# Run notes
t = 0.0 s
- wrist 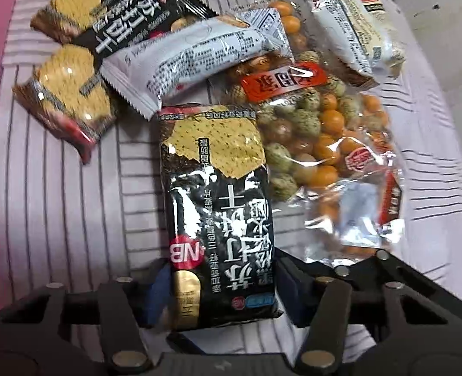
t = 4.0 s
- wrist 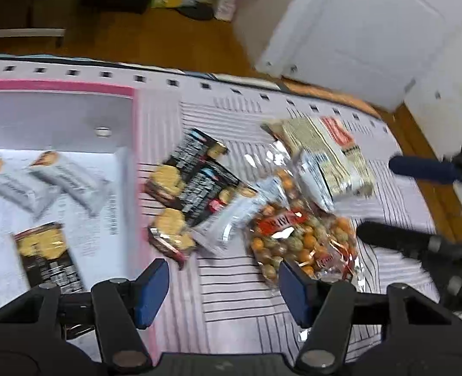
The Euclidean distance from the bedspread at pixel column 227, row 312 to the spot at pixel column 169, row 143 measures 231 millimetres.
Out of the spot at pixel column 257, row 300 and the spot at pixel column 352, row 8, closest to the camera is the spot at pixel column 257, row 300.
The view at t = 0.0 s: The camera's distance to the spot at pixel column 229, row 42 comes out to 165 millimetres.
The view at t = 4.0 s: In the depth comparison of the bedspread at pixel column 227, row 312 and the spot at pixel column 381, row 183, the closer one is the bedspread at pixel column 227, row 312.
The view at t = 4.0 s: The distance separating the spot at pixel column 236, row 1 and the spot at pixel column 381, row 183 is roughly 1473 millimetres.
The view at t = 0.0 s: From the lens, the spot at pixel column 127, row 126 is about 176 millimetres away.
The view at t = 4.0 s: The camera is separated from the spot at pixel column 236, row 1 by 1579 millimetres.
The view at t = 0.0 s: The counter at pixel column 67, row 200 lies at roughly 151 millimetres from the camera.
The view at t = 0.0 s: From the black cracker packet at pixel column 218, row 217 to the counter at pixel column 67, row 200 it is 79 millimetres.
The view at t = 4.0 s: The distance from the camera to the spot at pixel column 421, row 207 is 574 millimetres.
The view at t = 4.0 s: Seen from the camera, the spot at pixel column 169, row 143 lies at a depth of 427 millimetres.
